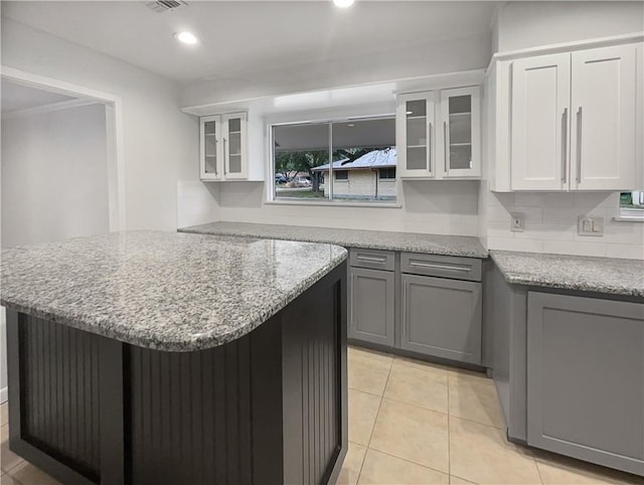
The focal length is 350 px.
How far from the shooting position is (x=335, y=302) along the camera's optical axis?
4.92 ft

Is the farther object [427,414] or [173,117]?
[173,117]

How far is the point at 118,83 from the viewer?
3014 millimetres

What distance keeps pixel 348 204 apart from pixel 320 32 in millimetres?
1549

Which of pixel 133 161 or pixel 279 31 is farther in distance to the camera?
pixel 133 161

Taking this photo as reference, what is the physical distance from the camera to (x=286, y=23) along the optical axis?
2391 millimetres

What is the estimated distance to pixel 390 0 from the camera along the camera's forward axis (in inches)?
83.2

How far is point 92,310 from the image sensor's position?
0.85 m

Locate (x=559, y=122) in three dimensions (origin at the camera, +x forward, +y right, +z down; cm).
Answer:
(198, 134, -68)

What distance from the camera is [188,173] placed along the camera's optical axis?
12.4ft

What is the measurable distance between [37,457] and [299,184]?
3.10 m

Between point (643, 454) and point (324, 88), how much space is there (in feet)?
9.95

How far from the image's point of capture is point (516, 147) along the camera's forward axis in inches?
81.8

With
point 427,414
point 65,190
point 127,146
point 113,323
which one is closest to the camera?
point 113,323

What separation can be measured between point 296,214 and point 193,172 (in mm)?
1228

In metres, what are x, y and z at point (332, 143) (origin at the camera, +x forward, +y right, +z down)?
(3.72, 0.11, -1.05)

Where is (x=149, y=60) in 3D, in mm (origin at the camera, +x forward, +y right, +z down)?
(3053, -1504, -1583)

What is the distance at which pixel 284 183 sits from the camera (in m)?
4.07

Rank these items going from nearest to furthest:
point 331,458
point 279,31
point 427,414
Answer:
point 331,458
point 427,414
point 279,31

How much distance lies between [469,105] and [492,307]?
1.53m

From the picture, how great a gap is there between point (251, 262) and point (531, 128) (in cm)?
179

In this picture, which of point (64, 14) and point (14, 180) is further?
point (14, 180)

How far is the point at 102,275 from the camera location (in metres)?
1.20
